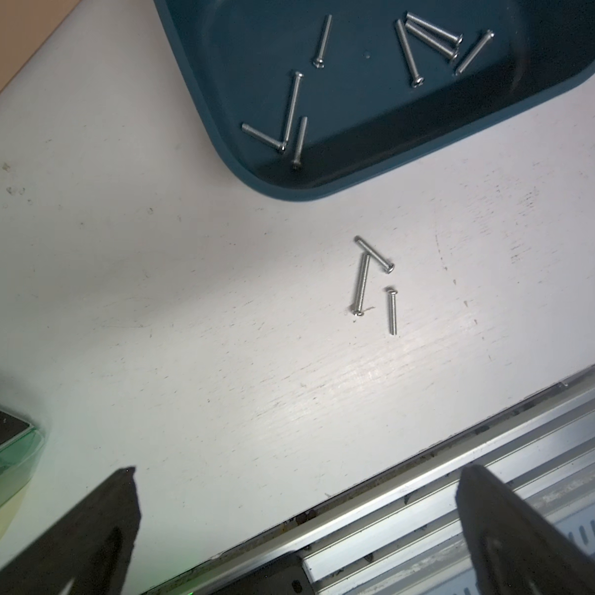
- horizontal and vertical gripper correction for the screw at x=402, y=35: 2.8 inches to the right, 5.3 inches up
- jaw tips to the screw at x=402, y=35 forward along the tool axis: 8.9 inches
